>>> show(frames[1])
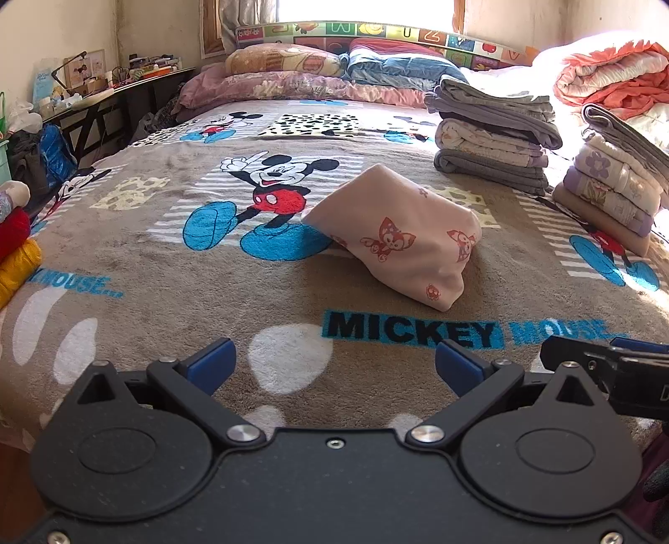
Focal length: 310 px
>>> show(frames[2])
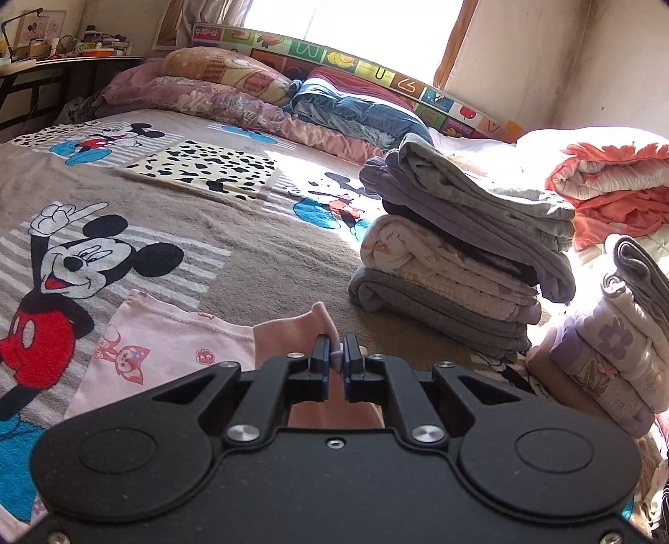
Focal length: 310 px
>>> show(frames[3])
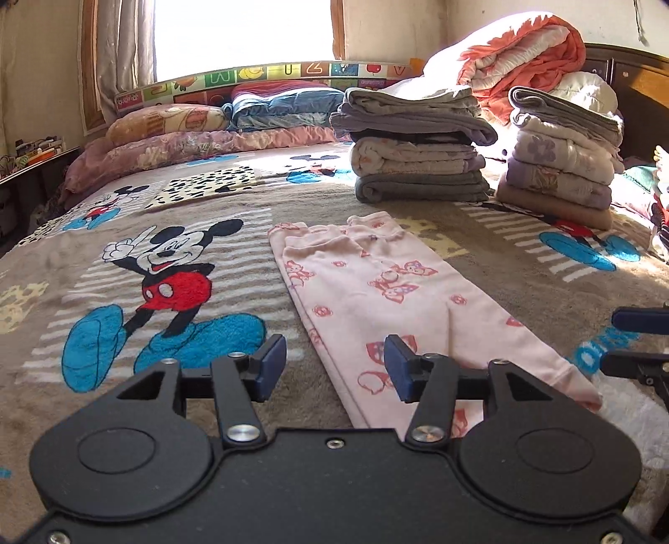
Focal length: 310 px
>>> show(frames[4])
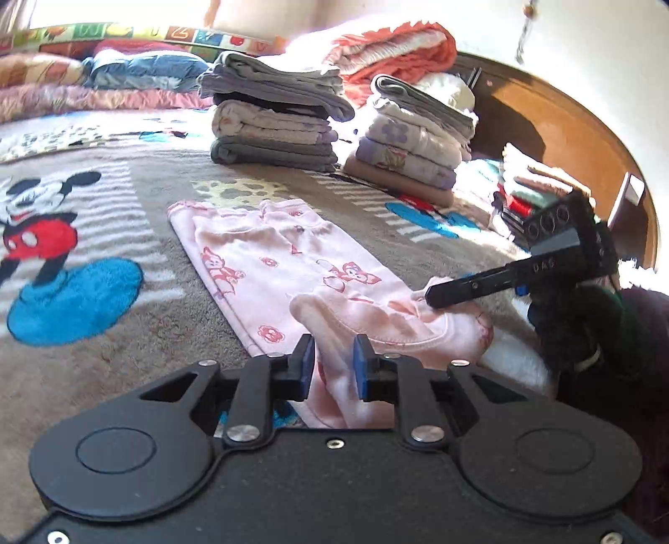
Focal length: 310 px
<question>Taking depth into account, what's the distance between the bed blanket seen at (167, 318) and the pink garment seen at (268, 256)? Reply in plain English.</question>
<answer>I get 10 centimetres.</answer>
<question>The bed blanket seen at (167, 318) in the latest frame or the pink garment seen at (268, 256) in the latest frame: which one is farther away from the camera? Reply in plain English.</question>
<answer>That's the pink garment.</answer>
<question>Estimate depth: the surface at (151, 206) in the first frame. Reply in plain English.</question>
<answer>It's roughly 46 centimetres from the lens.</answer>
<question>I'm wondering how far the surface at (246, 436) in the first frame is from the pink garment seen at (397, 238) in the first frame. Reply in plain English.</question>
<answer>25 centimetres</answer>
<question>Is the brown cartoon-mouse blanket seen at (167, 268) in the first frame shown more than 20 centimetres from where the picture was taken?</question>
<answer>Yep.</answer>
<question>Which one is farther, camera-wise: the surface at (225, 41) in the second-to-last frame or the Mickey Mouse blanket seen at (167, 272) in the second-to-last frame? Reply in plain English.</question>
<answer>The surface at (225, 41) in the second-to-last frame, I'd say.</answer>
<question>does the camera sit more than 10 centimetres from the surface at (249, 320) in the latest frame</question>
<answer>Yep.</answer>
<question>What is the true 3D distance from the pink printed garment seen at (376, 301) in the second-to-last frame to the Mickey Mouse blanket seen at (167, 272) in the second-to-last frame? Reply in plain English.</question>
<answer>I'd say 24 centimetres.</answer>
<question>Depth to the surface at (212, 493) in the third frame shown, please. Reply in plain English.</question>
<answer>Looks like 4 centimetres.</answer>
